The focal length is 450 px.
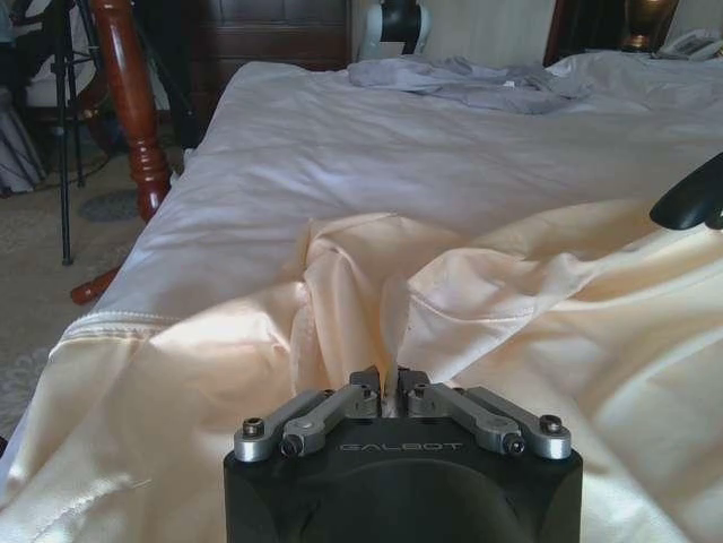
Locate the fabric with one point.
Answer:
(390,341)

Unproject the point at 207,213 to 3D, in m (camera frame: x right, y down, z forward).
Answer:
(-0.179, -0.074, 0.510)

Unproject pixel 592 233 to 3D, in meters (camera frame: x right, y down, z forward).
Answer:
(0.213, -0.041, 0.412)

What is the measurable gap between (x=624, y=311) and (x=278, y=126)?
0.669 meters

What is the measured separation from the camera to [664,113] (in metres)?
0.976

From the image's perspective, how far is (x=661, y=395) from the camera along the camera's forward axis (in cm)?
30.7

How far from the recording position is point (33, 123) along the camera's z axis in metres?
2.506

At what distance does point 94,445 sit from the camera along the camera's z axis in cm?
23.9

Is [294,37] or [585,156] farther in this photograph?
[294,37]

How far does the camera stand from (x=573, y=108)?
3.449 ft

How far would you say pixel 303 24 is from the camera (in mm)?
2674

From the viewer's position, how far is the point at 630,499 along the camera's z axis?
22.6cm

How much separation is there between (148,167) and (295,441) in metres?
1.192

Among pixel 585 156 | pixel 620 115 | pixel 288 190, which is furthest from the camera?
pixel 620 115

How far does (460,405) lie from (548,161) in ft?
2.128

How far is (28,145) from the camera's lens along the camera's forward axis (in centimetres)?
214.6

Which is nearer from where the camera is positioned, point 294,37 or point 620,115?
point 620,115

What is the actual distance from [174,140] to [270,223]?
279.6 cm
